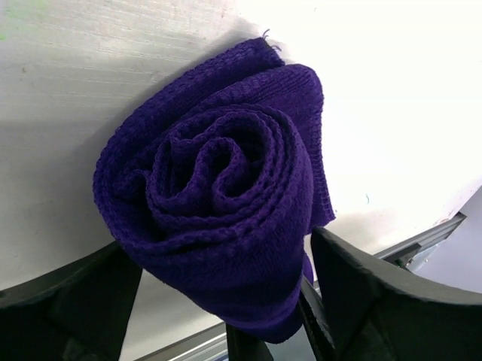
The gap between the jaw tips and the purple towel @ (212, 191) is about 6.6 cm.
